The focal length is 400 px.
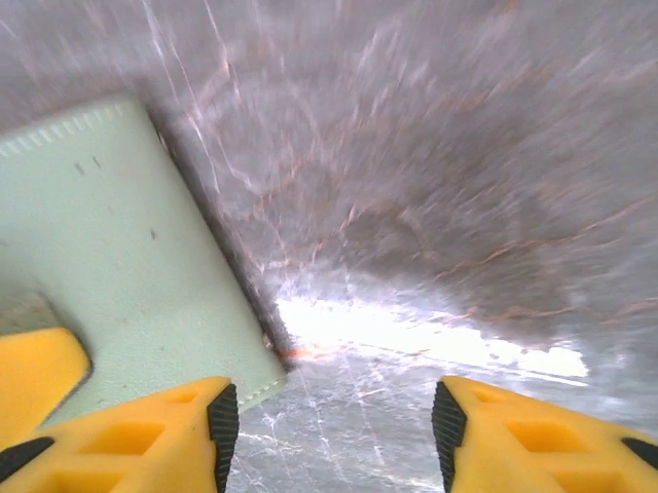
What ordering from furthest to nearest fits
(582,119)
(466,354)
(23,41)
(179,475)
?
(23,41)
(466,354)
(582,119)
(179,475)

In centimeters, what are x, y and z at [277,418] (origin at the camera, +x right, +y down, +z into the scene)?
(-2.1, 6.6, 15.0)

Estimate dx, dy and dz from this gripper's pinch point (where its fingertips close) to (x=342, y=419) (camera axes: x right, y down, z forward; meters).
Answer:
(0.003, 0.026, 0.047)

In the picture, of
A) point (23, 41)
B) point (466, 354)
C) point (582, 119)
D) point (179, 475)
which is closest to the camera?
point (179, 475)

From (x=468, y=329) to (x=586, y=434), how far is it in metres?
0.053

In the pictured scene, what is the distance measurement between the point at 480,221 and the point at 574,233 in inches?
0.89

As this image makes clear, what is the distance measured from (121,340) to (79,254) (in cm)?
2.9

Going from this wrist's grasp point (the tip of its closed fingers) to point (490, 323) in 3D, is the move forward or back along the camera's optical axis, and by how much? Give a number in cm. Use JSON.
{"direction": "forward", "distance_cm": 2.0}

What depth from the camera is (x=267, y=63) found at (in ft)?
0.378

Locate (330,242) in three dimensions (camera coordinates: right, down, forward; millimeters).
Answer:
(-1, 0, 124)

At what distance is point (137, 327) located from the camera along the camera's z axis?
0.409 ft

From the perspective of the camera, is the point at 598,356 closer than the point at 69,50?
Yes

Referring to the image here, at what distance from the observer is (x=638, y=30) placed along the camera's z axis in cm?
8.6

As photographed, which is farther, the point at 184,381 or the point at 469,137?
the point at 184,381

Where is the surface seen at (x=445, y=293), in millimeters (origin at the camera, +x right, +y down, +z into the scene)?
(32, 14, 116)

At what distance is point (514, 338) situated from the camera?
11.2 cm

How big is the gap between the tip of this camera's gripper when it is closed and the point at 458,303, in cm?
4.5

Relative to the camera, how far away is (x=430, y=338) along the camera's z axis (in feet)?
0.397

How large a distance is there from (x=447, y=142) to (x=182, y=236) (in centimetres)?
8.4

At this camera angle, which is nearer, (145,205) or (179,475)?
(179,475)

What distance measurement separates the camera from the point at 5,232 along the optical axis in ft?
0.385

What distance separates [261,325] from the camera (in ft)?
0.463

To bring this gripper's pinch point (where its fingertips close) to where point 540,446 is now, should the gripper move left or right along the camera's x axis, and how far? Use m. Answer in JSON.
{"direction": "right", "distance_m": 0.037}

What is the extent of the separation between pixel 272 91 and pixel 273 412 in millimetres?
112

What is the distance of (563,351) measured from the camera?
0.109m

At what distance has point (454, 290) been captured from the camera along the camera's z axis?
11.5cm

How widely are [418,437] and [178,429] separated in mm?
91
